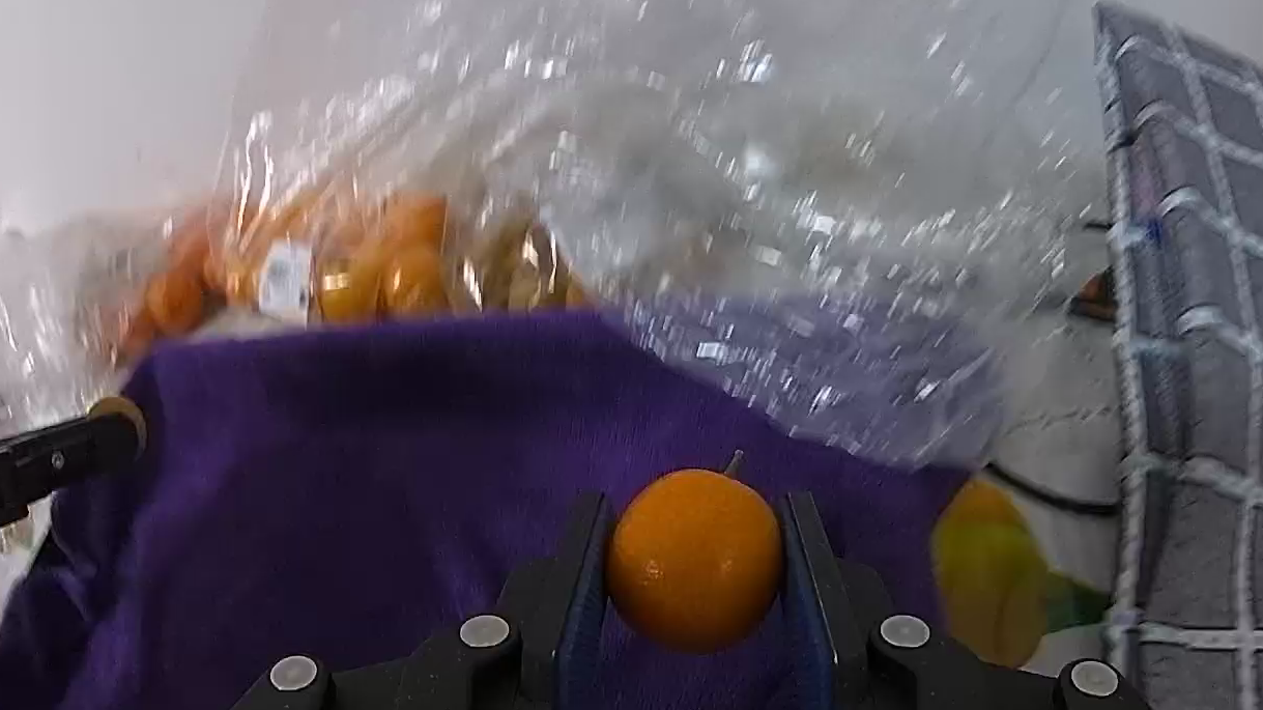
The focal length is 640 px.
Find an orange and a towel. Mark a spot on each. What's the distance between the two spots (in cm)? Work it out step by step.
Orange: at (695, 561), depth ~ 10.0 cm
Towel: at (333, 495), depth ~ 19.8 cm
Difference across the image ~ 13.0 cm
Depth difference = 19.8 - 10.0 = 9.8 cm
Distance = sqrt(difference across the image**2 + depth difference**2) = sqrt(13.0**2 + 9.8**2) = 16.3 cm
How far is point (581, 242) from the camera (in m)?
0.224
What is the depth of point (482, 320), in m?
0.205
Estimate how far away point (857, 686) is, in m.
0.069
